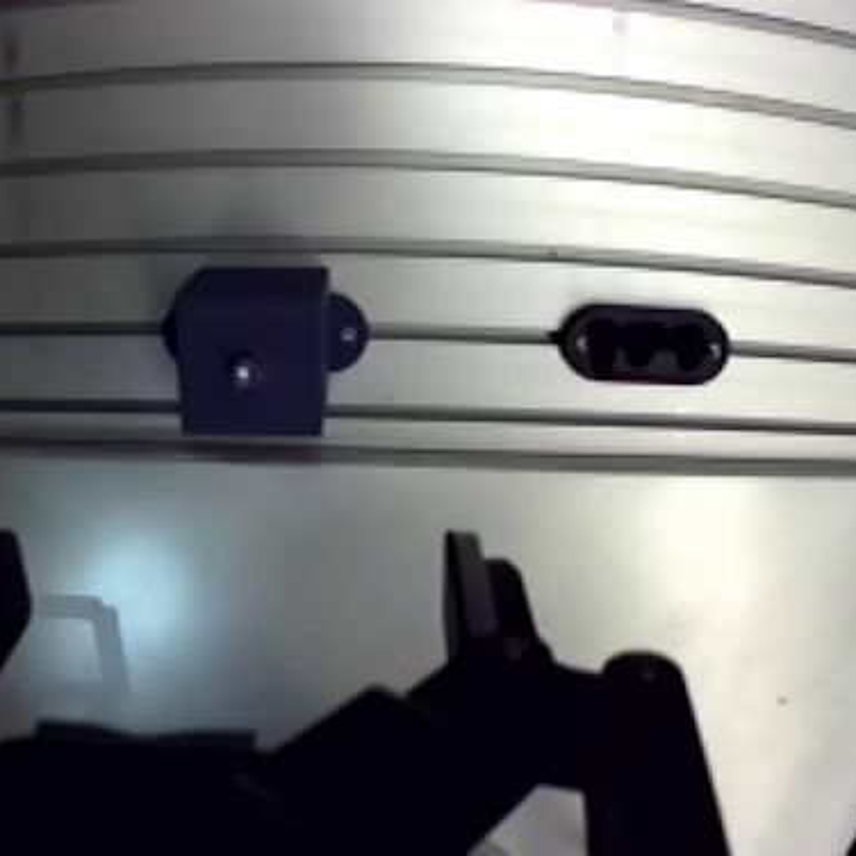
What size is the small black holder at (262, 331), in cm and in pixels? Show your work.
Physical size ≈ 9.0 cm
Edge pixels: (266, 269), (266, 435)
Apparent size = 435 − 269 = 166 px
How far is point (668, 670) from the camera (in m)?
0.118
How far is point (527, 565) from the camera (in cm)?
55.0
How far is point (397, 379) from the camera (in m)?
0.514
